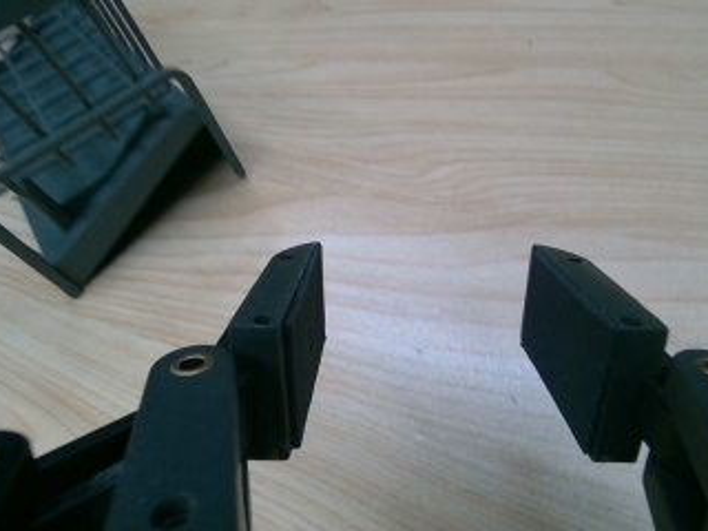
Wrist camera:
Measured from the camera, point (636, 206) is 16.9 cm away.
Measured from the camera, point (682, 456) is 6.3 cm away.
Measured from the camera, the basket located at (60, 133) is 19.3 cm away.
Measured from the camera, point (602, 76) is 21.2 cm away.
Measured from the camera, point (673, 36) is 21.5 cm away.
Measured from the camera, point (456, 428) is 14.1 cm away.
